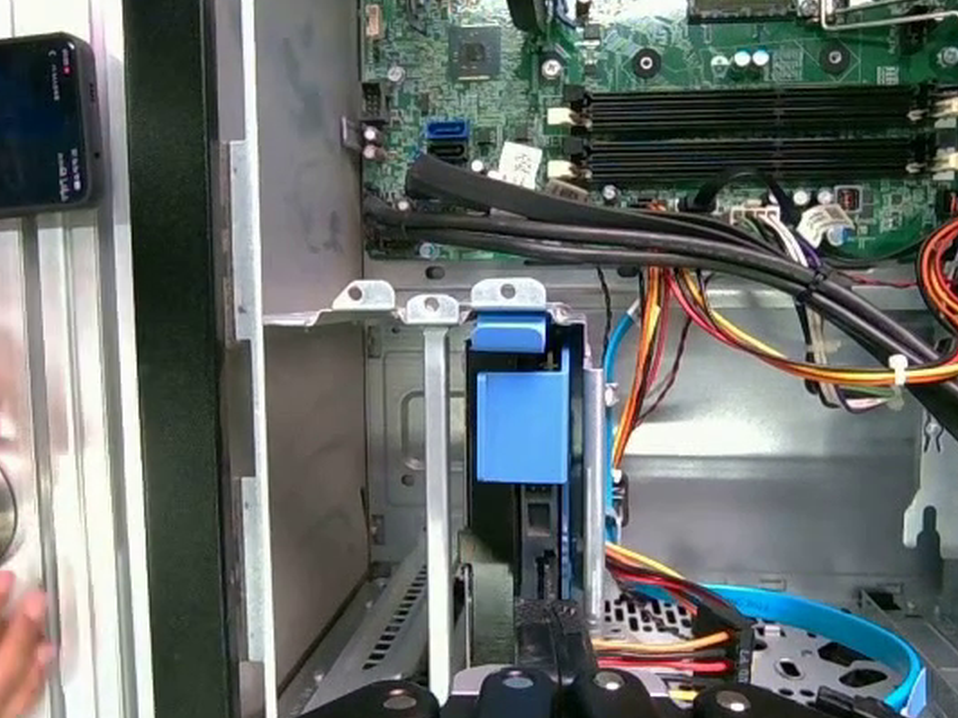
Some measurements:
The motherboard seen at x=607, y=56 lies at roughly 29.3 centimeters from the camera.
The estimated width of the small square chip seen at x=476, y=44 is 2.1 centimeters.
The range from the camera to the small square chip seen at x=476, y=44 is 29.7 centimeters.
